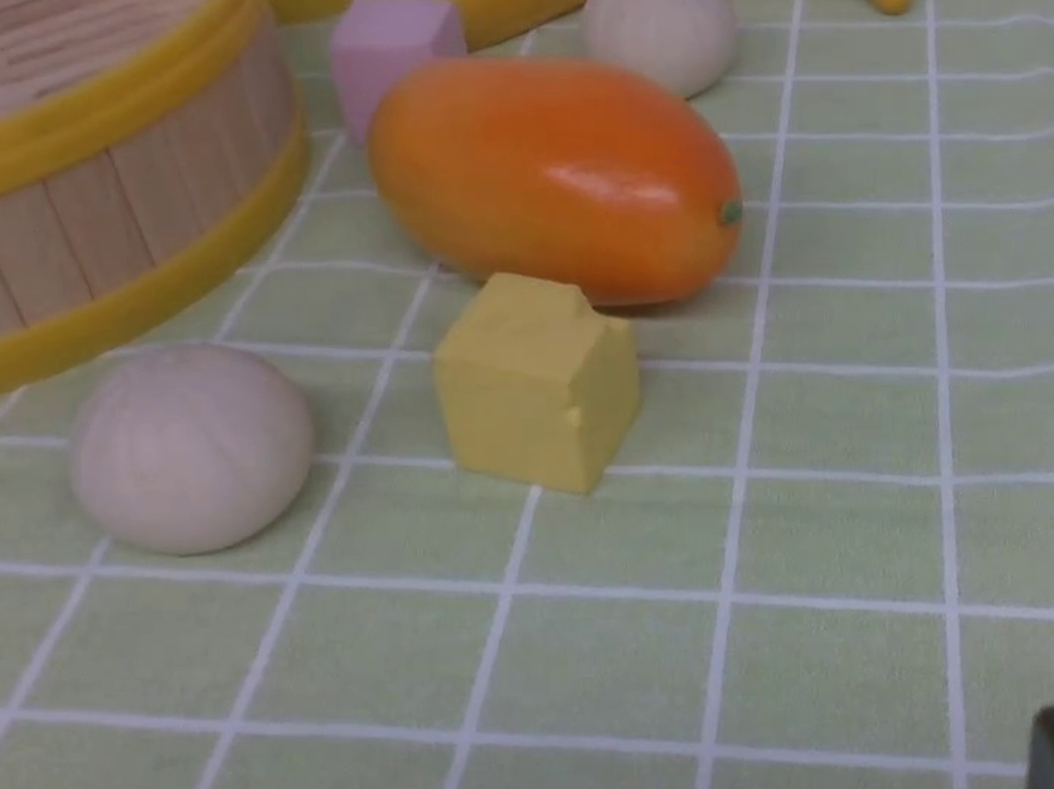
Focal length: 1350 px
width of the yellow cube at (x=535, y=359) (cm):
5.2
